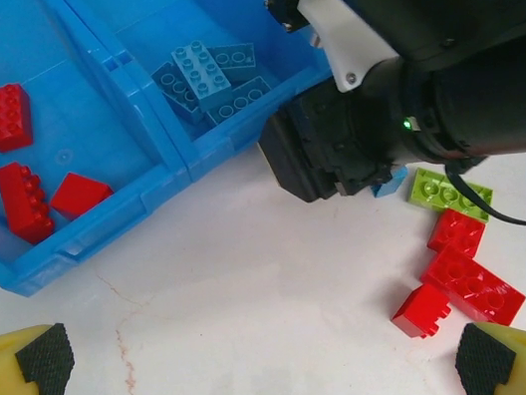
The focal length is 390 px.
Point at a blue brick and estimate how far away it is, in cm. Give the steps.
Pixel: (208, 83)
Endpoints: (187, 83), (218, 66)
Apparent size = √((218 − 187)² + (83 − 66)²) = 35 px
Physical size ≈ 3.1 cm
Distance = focal length × physical size / apparent size = 390 × 3.1 / 35 = 34.5 cm
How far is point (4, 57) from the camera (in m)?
0.37
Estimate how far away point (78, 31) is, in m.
0.28
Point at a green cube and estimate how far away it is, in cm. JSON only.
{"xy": [434, 193], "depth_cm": 33.2}
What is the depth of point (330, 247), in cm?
32.4
